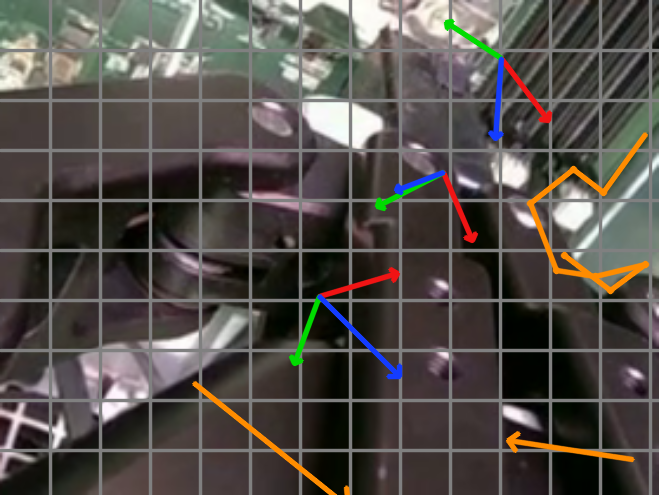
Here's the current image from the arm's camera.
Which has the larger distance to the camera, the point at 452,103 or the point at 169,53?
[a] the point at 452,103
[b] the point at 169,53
b
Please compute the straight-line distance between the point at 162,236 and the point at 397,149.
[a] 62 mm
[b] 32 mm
b
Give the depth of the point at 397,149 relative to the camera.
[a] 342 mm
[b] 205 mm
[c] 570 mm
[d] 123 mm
d
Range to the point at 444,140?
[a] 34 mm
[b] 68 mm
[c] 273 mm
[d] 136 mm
d
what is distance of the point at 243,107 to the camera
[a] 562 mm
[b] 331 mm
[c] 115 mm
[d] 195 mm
c
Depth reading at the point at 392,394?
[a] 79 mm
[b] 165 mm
a
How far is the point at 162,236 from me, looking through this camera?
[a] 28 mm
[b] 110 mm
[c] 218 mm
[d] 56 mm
b
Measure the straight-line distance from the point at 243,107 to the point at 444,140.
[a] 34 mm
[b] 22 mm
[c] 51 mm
a
